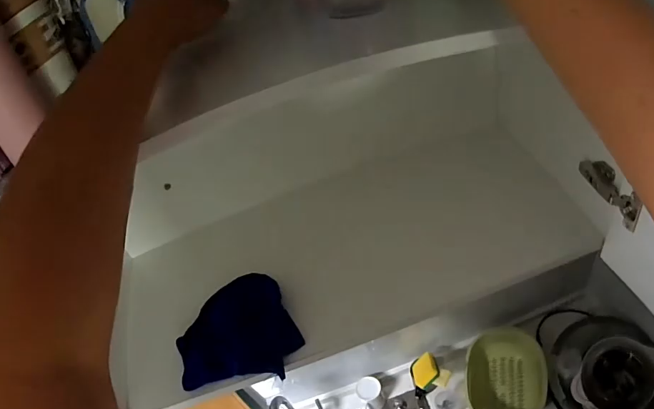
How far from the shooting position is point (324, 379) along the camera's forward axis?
1369 mm

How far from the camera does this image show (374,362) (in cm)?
134.3

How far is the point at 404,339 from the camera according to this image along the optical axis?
1321mm

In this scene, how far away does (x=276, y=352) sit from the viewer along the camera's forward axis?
52.8 cm

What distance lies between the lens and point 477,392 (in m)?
1.190

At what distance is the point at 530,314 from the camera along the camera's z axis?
1.322m

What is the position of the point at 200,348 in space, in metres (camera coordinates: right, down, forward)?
(-0.176, 0.187, 0.557)

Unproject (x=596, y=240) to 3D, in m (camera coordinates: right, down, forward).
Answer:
(0.387, 0.038, 0.550)

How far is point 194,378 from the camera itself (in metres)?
0.534

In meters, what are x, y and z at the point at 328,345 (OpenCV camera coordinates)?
(0.001, 0.179, 0.542)

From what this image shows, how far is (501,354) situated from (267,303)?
100.3 cm

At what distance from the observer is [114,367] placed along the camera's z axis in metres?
0.604

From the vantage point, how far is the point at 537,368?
1145 millimetres
